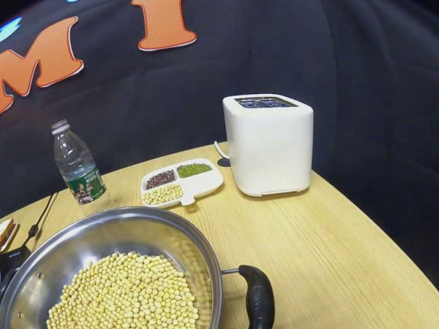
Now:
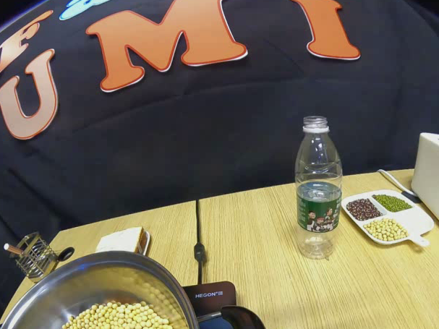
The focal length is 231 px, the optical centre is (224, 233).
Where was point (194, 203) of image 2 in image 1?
[56, 194]
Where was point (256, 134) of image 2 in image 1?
[95, 131]
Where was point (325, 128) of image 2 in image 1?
[65, 127]
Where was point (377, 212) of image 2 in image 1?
[172, 180]
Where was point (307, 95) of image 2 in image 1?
[138, 88]
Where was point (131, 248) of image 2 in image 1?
[0, 233]
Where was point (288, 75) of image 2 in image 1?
[120, 74]
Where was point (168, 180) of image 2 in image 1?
[37, 179]
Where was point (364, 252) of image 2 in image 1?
hidden
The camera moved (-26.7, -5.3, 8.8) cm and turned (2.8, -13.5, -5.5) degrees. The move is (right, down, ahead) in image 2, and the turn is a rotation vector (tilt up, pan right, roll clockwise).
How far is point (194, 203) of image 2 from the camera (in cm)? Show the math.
In image 1: (56, 194)
Lens distortion: too large to triangulate
Depth ≈ 52.3 cm
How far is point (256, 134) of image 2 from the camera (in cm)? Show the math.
In image 1: (95, 131)
Lens distortion: too large to triangulate
Depth ≈ 49.6 cm
